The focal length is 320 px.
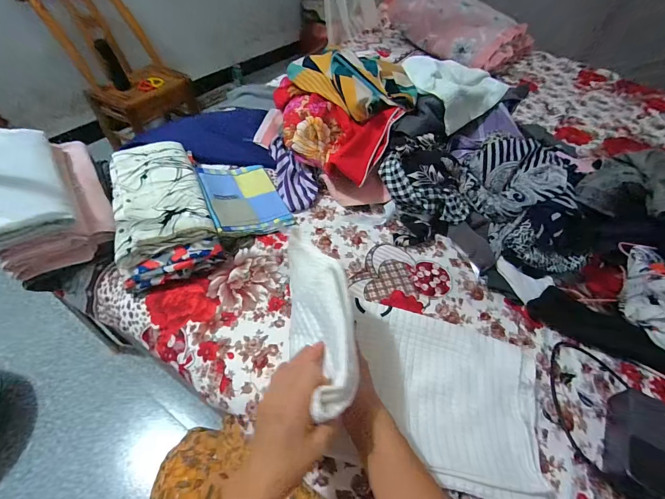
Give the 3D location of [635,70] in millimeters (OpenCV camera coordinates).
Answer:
(1202, -709, 1268)

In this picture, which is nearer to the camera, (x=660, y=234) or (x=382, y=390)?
(x=382, y=390)

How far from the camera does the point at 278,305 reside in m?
0.53

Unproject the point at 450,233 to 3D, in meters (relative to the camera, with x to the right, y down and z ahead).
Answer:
(0.233, -0.032, 0.633)

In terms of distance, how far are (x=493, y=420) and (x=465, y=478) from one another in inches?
3.39

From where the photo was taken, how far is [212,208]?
59.3cm

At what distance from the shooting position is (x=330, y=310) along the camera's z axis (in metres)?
0.38

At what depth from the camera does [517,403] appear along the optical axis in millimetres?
447

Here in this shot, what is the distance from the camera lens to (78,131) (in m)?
1.44

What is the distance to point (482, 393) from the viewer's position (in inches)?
17.93

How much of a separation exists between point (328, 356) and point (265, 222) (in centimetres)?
32.7

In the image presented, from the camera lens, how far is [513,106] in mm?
726

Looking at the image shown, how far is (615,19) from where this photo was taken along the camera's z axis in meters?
1.29

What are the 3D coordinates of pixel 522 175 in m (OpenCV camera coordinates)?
(0.345, -0.135, 0.582)

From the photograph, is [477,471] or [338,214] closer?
[477,471]

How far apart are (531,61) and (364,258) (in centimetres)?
120.3

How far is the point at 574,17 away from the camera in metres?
1.39

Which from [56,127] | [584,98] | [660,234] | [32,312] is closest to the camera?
[660,234]

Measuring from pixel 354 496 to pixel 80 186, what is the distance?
0.65 meters

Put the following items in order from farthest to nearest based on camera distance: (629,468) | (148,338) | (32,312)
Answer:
(32,312)
(148,338)
(629,468)

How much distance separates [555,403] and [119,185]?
79.7 centimetres

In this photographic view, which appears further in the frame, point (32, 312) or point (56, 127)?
point (56, 127)

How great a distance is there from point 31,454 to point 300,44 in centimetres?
239.3
